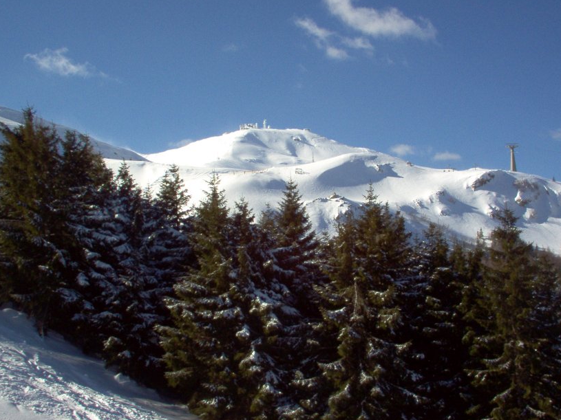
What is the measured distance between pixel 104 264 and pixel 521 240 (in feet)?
59.5

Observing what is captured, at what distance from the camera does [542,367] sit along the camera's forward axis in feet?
54.5

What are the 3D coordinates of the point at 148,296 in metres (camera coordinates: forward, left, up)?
(21.70, 6.11, -4.03)

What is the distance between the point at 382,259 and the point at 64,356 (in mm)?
13571

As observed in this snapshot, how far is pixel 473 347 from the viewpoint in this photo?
17808 millimetres

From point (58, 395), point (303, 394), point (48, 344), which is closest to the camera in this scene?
point (58, 395)

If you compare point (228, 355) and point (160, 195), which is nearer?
point (228, 355)

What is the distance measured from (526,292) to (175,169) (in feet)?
69.7

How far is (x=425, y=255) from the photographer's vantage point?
21.8 m

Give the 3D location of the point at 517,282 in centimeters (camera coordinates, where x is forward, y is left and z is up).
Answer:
(1719, -896, -276)

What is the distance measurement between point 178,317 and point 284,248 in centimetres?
558

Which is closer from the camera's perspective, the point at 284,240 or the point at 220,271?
the point at 220,271

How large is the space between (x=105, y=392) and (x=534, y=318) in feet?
52.2

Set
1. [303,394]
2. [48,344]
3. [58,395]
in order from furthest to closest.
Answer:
[48,344], [303,394], [58,395]

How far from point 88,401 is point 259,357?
5675 millimetres

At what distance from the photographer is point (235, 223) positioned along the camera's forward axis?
2061 cm

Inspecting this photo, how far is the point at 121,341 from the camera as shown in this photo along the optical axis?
796 inches

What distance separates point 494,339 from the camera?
1732 cm

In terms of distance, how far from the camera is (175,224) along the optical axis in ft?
86.8

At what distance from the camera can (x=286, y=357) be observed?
60.7 feet

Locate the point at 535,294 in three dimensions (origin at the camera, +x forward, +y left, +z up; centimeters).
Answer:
(1833, -1028, -341)

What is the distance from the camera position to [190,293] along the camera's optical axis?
18716 mm

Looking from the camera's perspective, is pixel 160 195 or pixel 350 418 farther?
pixel 160 195
